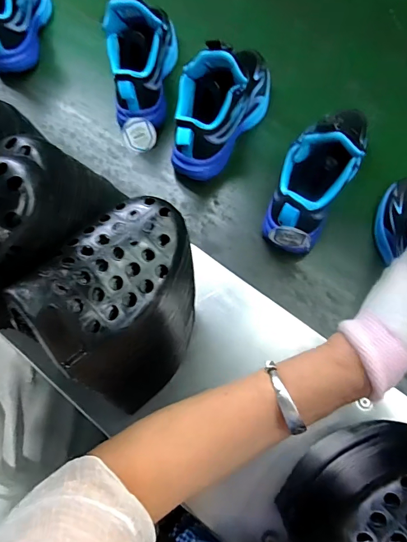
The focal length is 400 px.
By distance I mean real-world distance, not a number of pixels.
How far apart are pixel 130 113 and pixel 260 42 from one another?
28.8cm

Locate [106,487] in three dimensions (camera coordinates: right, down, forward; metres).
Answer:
(-0.064, 0.143, 0.265)

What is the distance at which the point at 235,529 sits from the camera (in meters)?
0.418

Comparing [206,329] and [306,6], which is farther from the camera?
[306,6]

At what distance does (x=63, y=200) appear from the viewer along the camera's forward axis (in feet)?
0.951

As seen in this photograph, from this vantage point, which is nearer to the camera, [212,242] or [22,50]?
[212,242]

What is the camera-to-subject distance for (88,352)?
284 mm

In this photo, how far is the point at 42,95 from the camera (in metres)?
0.699

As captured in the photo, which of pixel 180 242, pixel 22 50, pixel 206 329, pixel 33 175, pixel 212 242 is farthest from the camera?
pixel 22 50

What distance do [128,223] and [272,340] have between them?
0.246 meters

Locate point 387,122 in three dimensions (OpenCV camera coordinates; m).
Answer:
(0.287, -0.232, 0.624)

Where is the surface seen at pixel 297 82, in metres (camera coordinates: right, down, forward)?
(0.160, -0.320, 0.676)

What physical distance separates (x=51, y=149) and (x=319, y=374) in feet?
0.835

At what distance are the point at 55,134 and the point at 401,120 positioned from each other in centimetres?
54.0

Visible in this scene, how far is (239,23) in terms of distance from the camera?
699 millimetres

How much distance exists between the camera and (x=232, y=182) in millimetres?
592

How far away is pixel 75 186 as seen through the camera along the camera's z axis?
30.6cm

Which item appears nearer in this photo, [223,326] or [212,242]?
[223,326]

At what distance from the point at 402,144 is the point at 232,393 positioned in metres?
0.502

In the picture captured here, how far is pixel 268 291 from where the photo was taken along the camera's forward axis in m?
0.518

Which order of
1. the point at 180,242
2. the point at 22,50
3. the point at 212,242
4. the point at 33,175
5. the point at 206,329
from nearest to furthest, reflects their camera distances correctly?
1. the point at 33,175
2. the point at 180,242
3. the point at 206,329
4. the point at 212,242
5. the point at 22,50

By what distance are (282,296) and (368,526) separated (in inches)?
11.02

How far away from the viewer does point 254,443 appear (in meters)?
0.289
